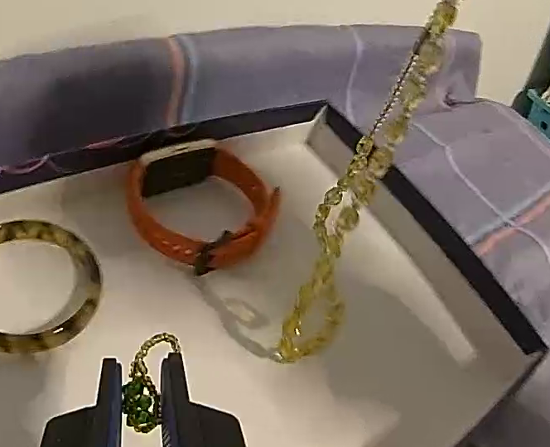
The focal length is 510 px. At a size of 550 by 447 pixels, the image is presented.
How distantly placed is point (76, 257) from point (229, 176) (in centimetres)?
9.1

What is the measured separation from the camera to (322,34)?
37.7cm

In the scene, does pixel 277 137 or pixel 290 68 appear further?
pixel 290 68

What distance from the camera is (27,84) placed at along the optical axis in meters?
0.239

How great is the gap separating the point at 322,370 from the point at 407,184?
117mm

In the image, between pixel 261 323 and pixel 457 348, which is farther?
pixel 457 348

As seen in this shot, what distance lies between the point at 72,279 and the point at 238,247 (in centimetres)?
7.3

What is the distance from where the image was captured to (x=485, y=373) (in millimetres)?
237

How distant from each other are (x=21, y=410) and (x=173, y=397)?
0.294 ft

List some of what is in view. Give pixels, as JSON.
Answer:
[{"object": "hanging yellow bead chain", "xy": [349, 205]}]

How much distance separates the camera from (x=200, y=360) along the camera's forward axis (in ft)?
0.628

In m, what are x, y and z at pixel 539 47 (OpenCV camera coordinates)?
(0.482, -0.300, 0.769)

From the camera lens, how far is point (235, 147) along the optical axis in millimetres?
271

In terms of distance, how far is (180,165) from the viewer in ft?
0.788

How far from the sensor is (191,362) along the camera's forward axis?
18.9 cm

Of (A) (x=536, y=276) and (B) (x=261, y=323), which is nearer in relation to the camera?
(B) (x=261, y=323)

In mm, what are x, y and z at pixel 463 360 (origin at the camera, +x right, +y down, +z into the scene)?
(99, 66, 239)

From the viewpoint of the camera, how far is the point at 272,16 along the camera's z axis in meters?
0.350
